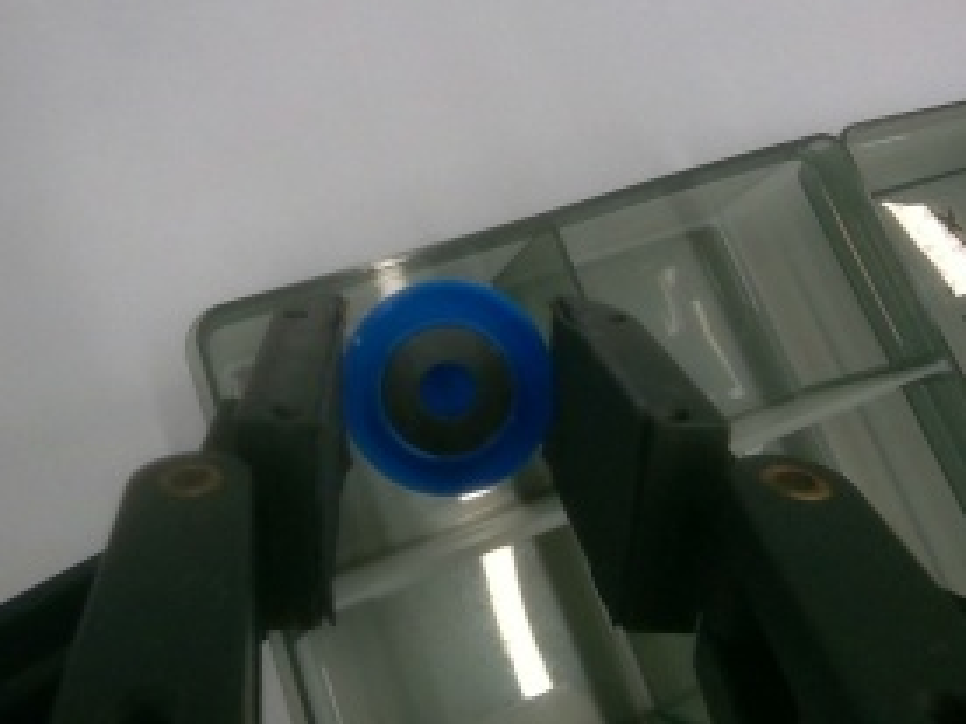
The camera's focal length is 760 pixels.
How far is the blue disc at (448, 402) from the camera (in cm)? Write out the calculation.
True size ≈ 2.5 cm
Edges: (448, 281), (448, 494)
Size in the image = 494 − 281 = 213 px
Distance from the camera = focal length × true size ÷ size in the image = 760 × 2.5 ÷ 213 = 8.9 cm
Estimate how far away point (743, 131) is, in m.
0.198
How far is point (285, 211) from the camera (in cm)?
17.3
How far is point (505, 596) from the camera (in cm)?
15.7
